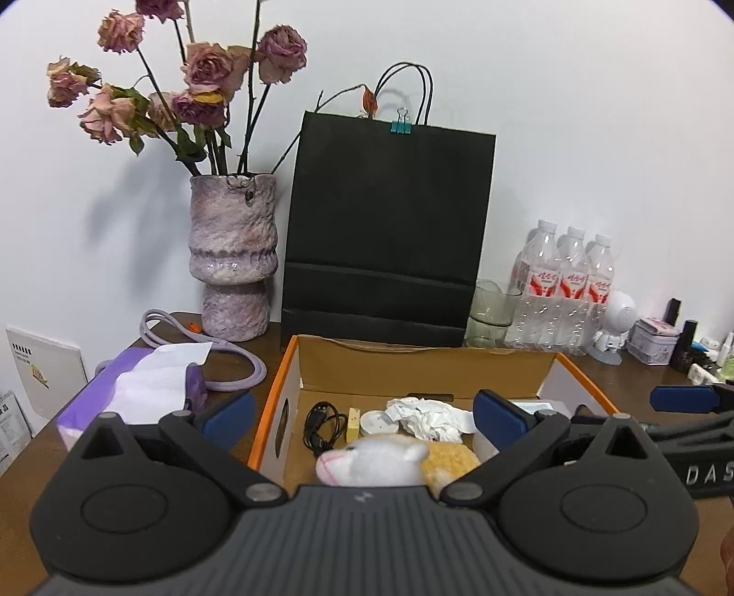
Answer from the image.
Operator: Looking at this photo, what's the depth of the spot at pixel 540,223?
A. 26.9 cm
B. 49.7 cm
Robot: B.
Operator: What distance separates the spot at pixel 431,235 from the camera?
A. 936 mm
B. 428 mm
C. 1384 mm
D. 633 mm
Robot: B.
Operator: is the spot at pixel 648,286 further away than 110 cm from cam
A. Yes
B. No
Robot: B.
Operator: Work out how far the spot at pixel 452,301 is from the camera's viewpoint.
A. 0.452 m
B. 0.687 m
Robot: A.
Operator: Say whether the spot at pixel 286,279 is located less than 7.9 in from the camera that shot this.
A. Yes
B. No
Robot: B.
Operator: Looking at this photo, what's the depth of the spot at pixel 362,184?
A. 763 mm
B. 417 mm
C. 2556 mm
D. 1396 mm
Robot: B.
